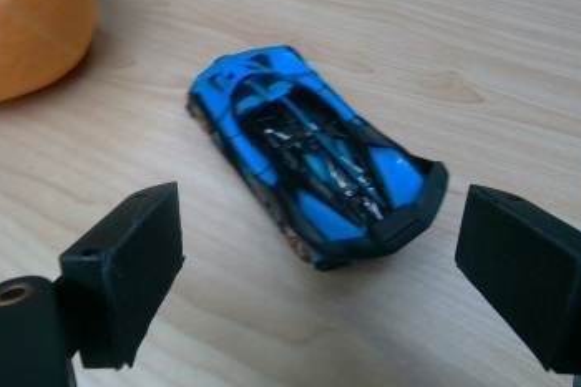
I'm curious how wide the toy car is.
about 6.5 cm
If you measured straight from the orange plush toy at (10, 34) to the toy car at (349, 193) with a ruler, what would you get?
about 17.9 cm
